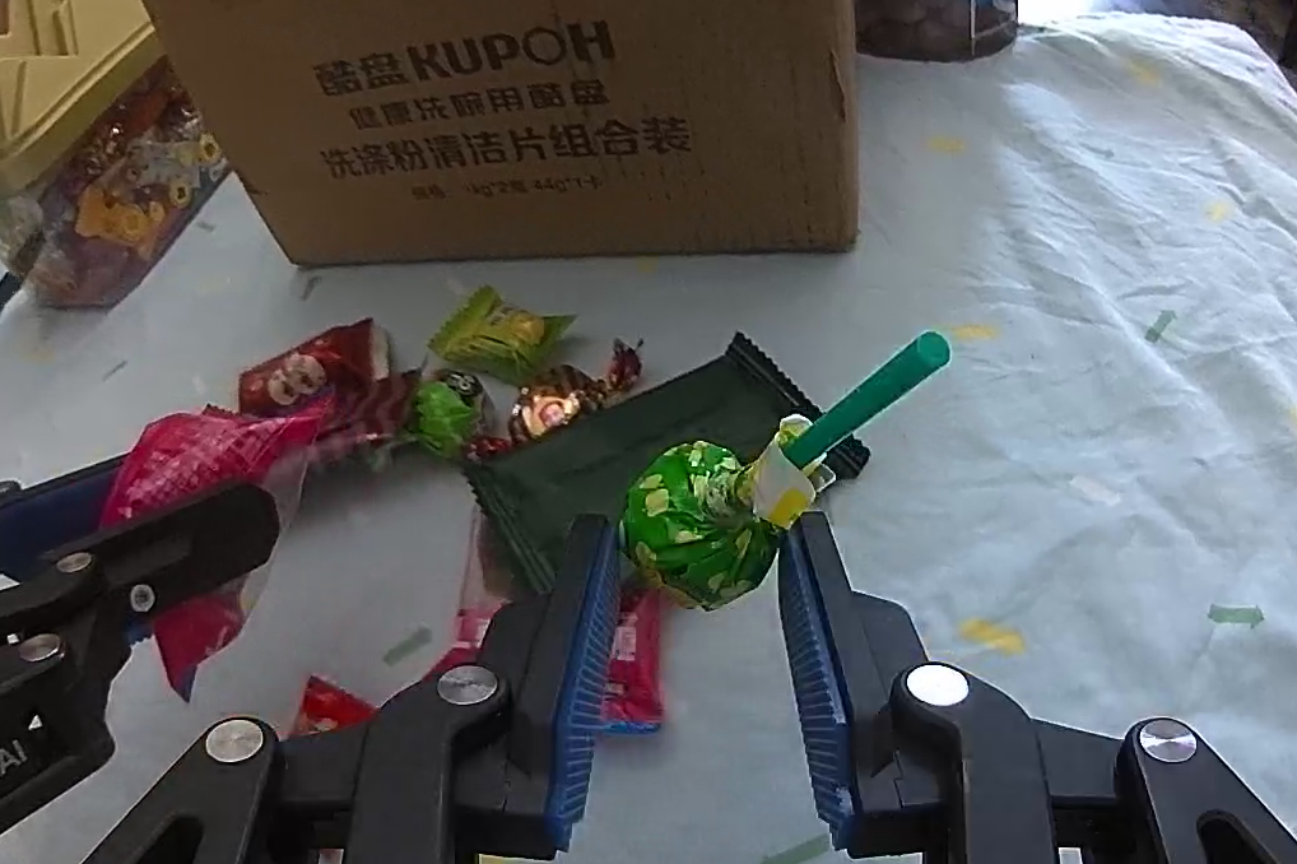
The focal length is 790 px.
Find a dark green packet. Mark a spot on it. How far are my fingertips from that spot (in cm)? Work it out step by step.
Where the fingertips would meet: at (704, 541), depth ~ 12.9 cm
Dark green packet: at (733, 399), depth ~ 21.3 cm
Forward = object depth - fingertip depth = 21.3 - 12.9 = 8.4 cm
Right of the fingertips ~ 0.9 cm
Down from the fingertips ~ -1.6 cm
Total distance = sqrt(forward**2 + right**2 + down**2) = sqrt(8.4**2 + 0.9**2 + (-1.6)**2) = 8.6 cm
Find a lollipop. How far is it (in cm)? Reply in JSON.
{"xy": [703, 519], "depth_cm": 10.7}
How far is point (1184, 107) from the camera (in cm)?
28.2
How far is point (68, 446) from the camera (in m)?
0.26
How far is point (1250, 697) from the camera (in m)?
0.13
